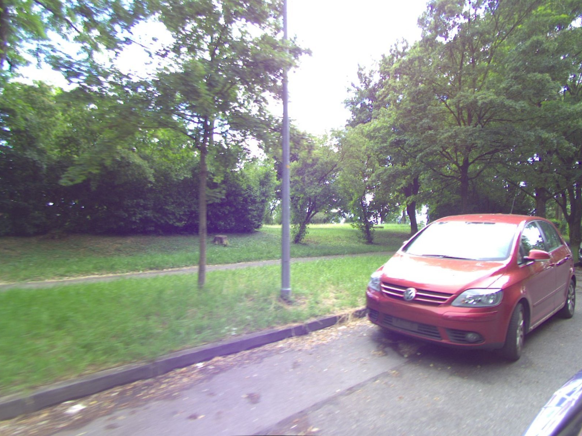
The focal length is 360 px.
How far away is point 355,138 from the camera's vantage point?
1612 centimetres

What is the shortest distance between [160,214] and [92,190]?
297 cm

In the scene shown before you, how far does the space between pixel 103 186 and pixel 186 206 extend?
3285mm

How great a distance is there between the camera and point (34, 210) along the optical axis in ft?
45.6

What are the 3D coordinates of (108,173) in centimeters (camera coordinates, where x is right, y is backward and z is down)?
(-650, -1257, -152)

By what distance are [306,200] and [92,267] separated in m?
11.6

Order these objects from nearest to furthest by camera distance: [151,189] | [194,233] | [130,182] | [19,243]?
[19,243]
[130,182]
[151,189]
[194,233]

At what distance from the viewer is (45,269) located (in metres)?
8.98

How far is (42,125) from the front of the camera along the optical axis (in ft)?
37.7

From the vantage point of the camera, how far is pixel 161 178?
1440cm

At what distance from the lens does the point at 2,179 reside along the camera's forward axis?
10813 millimetres

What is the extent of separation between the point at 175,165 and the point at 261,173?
20.2 ft

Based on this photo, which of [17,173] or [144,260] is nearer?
[144,260]

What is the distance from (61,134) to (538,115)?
50.3 feet

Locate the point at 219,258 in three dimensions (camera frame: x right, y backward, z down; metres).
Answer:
(-2.40, -11.98, 1.31)

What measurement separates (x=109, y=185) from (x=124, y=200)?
756 millimetres

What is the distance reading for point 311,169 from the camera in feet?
55.9

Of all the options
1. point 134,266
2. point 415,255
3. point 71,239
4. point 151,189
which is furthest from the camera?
point 151,189

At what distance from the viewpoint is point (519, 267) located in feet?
14.0

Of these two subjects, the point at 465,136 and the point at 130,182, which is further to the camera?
the point at 130,182

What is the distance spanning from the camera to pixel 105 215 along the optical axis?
13.4 metres

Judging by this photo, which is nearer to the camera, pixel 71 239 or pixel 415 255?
pixel 415 255

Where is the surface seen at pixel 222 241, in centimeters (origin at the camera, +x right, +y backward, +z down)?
(-281, -1474, 92)
